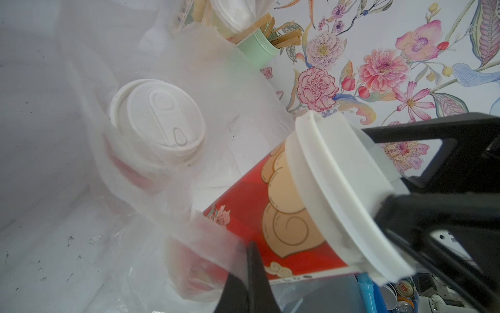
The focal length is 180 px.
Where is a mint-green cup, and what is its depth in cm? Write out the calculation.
Pixel: (256, 46)
Opposite edges: (248, 58), (267, 40)
Apparent span = √((267 - 248)² + (58 - 40)²) = 26 px
Actual span ≈ 6.7 cm
Depth = focal length × actual span / apparent span = 180 × 6.7 / 26 = 46.4 cm
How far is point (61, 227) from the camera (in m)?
0.213
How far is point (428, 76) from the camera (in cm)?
45.8
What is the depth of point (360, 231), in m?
0.063
